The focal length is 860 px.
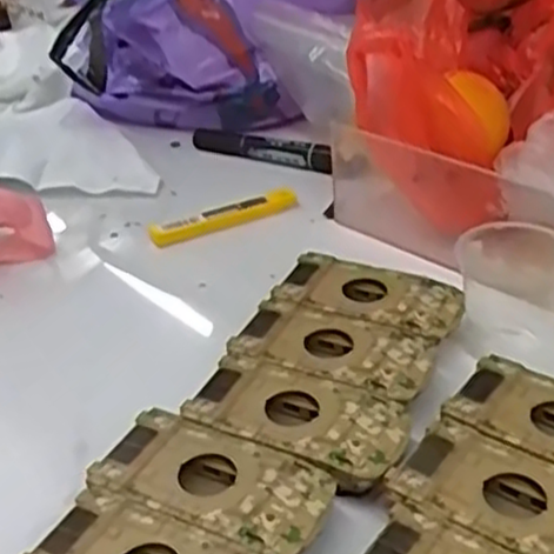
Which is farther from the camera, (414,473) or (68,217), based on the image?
(68,217)

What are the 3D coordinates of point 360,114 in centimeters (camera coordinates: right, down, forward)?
(5.1, -10.0, 53.1)

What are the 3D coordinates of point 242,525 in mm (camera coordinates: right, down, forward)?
(-13, 96, 329)

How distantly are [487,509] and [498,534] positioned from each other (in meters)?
0.012

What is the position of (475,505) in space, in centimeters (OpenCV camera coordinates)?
(7.7, 8.9, 33.1)

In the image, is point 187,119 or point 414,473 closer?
point 414,473

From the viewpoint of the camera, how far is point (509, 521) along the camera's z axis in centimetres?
32.4

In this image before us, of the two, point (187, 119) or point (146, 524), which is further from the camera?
point (187, 119)

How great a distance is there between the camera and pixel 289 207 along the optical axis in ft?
1.938

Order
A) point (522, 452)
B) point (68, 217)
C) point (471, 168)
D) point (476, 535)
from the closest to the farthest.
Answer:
1. point (476, 535)
2. point (522, 452)
3. point (471, 168)
4. point (68, 217)

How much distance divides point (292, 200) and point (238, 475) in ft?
0.921

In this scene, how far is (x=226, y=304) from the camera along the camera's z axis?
0.603 metres

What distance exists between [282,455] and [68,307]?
0.797 feet

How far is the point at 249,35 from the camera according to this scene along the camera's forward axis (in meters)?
0.663

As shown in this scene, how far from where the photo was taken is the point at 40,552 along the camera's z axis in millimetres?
321

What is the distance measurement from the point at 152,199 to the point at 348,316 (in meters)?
0.224

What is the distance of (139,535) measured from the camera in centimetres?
32.8

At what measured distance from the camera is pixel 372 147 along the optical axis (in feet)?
1.751

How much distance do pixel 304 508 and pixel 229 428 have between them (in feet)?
0.176

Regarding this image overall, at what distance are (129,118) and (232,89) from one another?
96 millimetres

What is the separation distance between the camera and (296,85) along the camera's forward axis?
2.164 ft

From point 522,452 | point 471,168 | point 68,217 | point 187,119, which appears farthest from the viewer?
point 187,119

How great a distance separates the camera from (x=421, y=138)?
0.483 metres
